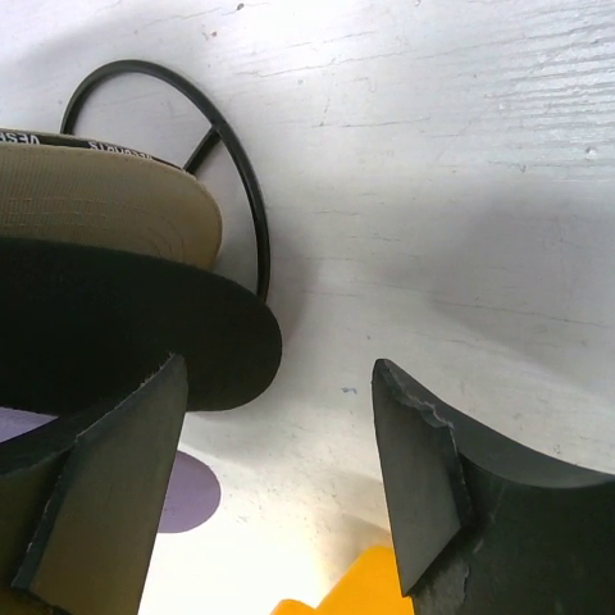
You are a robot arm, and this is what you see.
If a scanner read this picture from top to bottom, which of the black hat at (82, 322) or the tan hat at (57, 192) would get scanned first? the tan hat
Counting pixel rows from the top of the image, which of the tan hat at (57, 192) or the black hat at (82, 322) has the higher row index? the black hat
